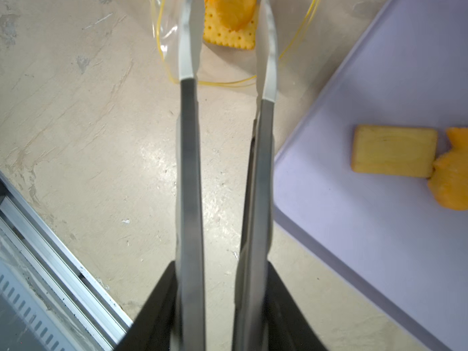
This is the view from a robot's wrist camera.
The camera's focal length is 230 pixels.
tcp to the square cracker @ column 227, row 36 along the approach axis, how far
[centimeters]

About 13.9 cm along the axis.

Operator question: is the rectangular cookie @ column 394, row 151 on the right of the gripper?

Yes

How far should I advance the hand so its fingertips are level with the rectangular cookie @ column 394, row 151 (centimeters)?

9.8 cm in the pointing direction.

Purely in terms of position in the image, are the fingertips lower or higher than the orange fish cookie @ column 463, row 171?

In the image, the fingertips appear lower than the orange fish cookie @ column 463, row 171.

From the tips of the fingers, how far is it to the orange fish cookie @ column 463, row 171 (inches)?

Close to 7.4 in.

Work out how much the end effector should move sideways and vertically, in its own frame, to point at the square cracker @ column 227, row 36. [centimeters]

Move 0.4 cm to the right and 8.2 cm up.

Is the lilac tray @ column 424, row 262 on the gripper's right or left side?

It's right for the lilac tray @ column 424, row 262.

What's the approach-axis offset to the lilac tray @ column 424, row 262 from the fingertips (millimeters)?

About 68 mm, forward only.

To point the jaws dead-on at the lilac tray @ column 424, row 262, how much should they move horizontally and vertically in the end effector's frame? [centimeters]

The in-plane displacement from the gripper axis to the lilac tray @ column 424, row 262 amounts to 16.9 cm to the right and 7.6 cm down.

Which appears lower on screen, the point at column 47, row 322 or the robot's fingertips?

The point at column 47, row 322 is lower in the image.

